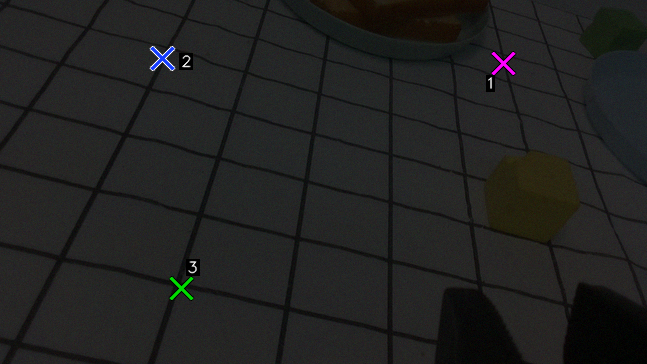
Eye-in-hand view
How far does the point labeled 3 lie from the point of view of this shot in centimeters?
about 23.6 centimetres

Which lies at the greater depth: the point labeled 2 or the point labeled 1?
the point labeled 1

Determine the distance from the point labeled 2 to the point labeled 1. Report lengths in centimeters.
about 28.2 centimetres

